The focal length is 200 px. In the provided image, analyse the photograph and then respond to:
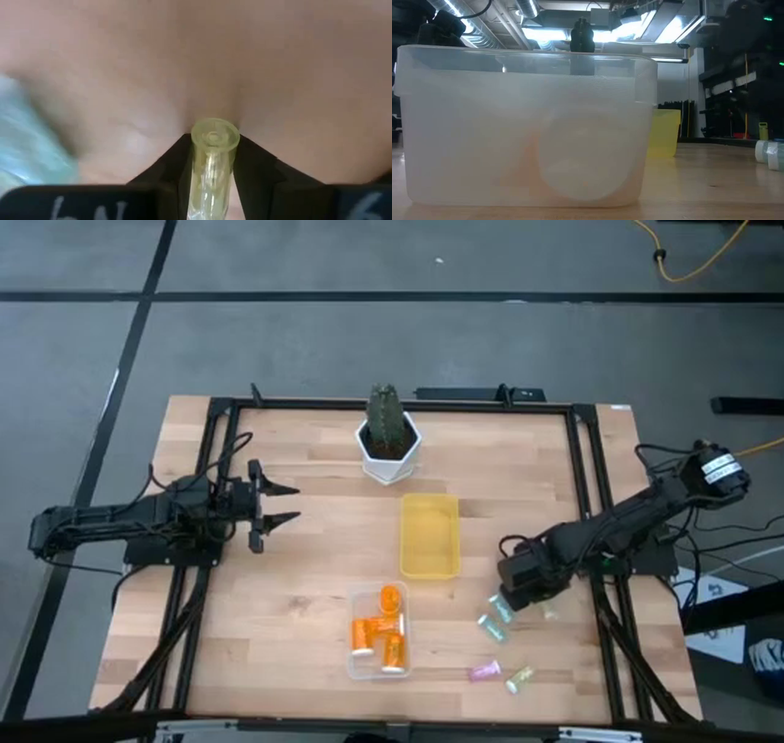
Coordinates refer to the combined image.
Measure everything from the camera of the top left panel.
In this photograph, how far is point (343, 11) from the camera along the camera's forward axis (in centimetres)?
7.3

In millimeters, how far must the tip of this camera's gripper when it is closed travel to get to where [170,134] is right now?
24

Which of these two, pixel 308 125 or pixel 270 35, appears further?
pixel 308 125

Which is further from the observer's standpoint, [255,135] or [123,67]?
[255,135]

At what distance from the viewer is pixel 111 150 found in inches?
4.61

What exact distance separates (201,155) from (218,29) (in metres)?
0.061

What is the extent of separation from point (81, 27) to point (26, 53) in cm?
3.0

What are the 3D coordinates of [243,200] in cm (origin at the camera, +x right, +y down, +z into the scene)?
(2.1, 3.9, 8.4)

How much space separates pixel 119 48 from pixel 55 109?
51 millimetres

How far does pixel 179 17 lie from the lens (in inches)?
2.96

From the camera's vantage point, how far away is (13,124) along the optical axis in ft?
0.291

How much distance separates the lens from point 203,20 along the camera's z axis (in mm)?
76

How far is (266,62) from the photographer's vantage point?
0.085m

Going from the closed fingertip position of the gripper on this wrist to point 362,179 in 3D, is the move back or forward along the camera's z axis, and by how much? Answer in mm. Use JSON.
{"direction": "forward", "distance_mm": 21}

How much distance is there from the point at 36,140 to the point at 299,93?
13.0cm

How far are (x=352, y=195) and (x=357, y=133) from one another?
9.8 cm

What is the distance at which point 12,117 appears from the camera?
8.8cm

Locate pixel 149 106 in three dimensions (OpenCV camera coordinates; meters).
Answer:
(-0.023, -0.002, 0.099)

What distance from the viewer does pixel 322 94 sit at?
0.094 metres

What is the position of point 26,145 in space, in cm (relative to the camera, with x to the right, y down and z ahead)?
(-8.1, 1.7, 9.3)

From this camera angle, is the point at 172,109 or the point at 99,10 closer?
the point at 99,10

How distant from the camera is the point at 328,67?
0.281 ft

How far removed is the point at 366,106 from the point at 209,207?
98 mm

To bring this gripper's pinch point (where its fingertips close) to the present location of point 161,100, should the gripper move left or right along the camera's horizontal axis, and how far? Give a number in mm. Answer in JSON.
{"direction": "left", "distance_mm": 27}

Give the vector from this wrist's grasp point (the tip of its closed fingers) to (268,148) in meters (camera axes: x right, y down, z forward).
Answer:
(0.033, 0.004, 0.006)
